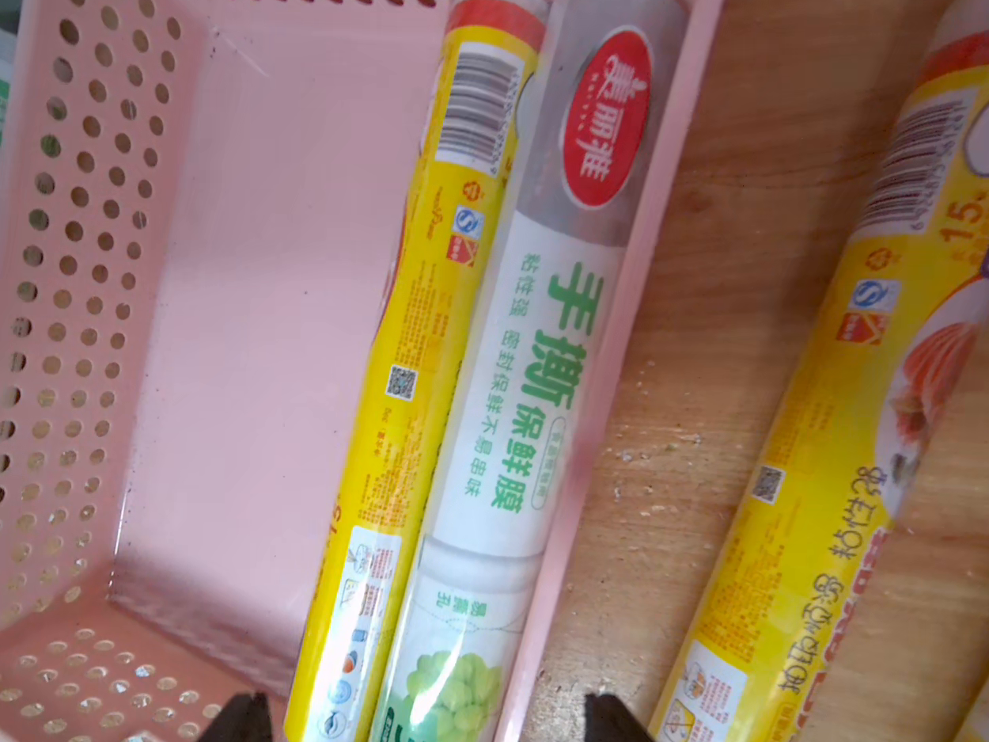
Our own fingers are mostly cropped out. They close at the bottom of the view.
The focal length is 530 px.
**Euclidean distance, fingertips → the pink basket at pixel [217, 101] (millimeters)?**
301

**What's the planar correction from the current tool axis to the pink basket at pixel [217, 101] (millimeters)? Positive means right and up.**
[-118, 105]

